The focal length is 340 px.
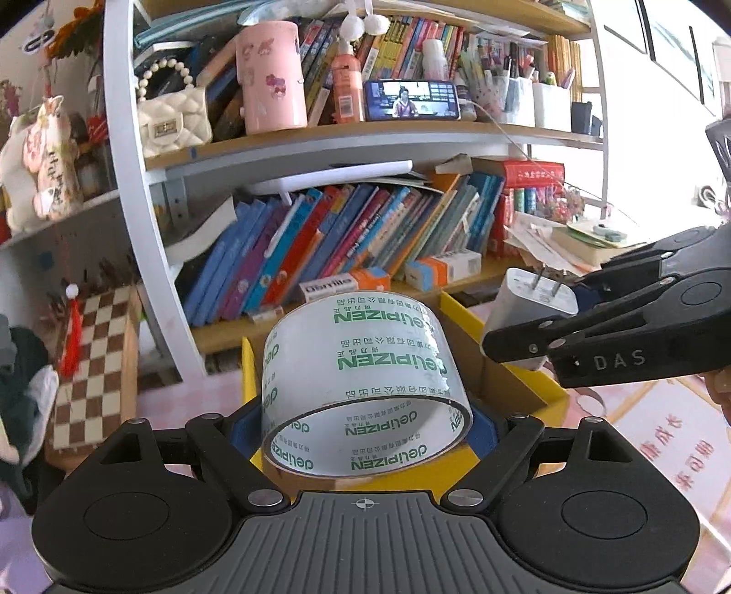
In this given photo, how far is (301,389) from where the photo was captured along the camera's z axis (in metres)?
0.10

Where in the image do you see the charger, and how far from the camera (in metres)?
(530, 306), 0.161 metres

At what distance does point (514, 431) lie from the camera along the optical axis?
0.282 feet

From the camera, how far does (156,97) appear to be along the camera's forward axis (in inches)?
13.25

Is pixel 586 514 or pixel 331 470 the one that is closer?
pixel 586 514

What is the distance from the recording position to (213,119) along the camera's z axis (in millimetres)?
405

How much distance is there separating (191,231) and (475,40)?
0.62 meters

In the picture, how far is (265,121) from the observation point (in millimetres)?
373

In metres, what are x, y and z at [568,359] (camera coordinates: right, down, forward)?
(0.074, 0.016, 0.109)

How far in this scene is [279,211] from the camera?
515 millimetres

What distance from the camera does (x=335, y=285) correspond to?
1.798 feet

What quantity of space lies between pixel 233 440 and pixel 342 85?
0.49 m

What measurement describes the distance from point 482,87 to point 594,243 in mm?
337

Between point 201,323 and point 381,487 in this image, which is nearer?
point 381,487

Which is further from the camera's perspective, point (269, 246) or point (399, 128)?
point (269, 246)

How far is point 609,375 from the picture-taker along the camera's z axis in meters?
0.10

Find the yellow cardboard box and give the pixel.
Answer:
(525, 365)

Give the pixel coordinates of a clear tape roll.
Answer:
(360, 379)

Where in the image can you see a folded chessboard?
(92,365)

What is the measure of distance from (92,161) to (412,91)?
0.53m

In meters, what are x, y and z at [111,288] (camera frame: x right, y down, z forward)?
(-0.412, -0.044, 0.437)
